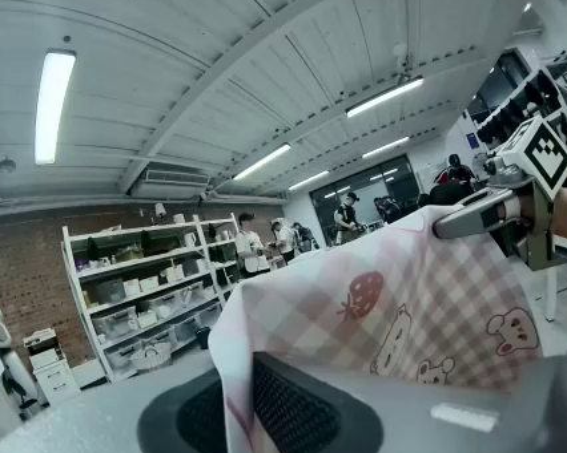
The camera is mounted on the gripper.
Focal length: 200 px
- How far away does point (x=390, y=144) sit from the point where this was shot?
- 468.4 cm from the camera.
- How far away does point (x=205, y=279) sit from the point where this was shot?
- 321.9 cm from the camera.
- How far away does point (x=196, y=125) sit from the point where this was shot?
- 238.9 cm from the camera.
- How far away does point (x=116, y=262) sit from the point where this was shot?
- 192.2 cm from the camera.
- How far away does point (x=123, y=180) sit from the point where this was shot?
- 254.8 cm from the camera.
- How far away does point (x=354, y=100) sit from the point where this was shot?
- 291.5 cm from the camera.
